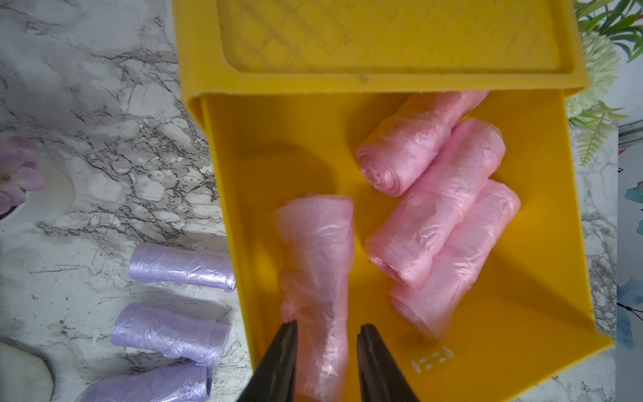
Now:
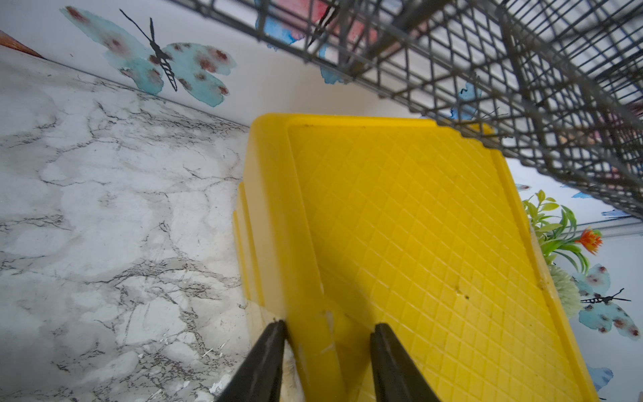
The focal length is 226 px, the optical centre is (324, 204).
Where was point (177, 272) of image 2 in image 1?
[171, 65]
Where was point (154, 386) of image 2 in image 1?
[153, 153]
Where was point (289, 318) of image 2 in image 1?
moved
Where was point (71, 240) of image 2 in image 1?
[79, 15]
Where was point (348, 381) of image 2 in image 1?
moved
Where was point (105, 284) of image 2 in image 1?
[109, 60]
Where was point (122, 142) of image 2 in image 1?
out of view
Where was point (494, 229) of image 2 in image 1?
out of view
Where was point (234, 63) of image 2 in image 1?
out of view
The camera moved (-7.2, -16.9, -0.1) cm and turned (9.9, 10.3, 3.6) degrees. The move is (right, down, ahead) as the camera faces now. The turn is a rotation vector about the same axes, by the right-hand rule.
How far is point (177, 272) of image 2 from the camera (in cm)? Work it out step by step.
In image 1: (171, 65)
Lens distortion: small, but non-square pixels can throw off triangulation
Depth: about 25.4 cm
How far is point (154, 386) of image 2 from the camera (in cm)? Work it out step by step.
In image 1: (153, 153)
Lens distortion: small, but non-square pixels can throw off triangulation
Depth: about 22.3 cm
